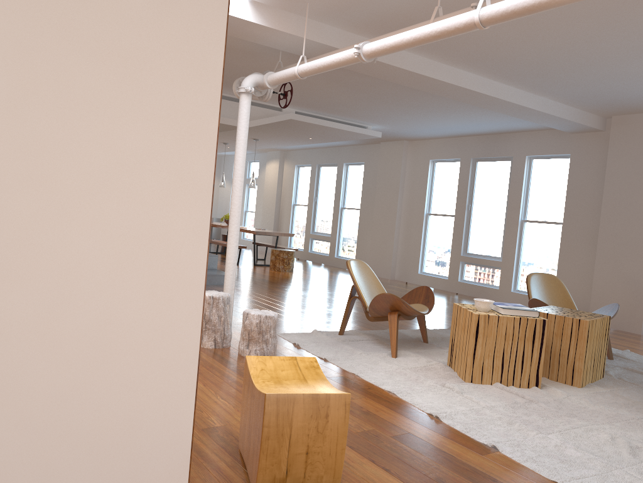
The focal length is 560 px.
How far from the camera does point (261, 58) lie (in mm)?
5874

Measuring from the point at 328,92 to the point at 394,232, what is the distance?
4.24 metres

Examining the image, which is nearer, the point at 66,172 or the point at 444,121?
the point at 66,172

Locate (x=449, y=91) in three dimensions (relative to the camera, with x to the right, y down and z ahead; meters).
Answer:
(1.43, -1.67, 6.22)

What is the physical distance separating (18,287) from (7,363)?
16cm

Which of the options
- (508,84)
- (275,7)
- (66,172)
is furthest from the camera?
(508,84)

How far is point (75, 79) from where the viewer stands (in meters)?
1.19

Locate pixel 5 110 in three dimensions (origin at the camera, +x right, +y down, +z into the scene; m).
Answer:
(-0.64, -0.26, 1.13)

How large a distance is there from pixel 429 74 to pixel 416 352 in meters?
2.81

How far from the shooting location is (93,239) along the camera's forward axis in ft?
4.08

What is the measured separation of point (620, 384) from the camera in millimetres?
4421

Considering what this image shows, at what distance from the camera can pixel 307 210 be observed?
44.7 feet

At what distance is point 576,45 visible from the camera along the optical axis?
15.9 feet

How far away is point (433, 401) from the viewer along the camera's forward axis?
356 cm

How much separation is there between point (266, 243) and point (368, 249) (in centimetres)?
230

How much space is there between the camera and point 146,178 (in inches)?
51.1

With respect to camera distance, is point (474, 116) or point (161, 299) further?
point (474, 116)

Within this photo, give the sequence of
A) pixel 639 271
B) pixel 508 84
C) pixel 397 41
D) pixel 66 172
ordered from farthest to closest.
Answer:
pixel 639 271 → pixel 508 84 → pixel 397 41 → pixel 66 172

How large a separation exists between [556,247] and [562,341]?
4309 mm

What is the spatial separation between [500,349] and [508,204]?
5.30 m

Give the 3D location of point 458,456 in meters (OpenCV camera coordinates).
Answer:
(0.67, 1.06, 2.74)

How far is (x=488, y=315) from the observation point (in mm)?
4008

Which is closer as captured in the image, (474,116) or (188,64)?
(188,64)
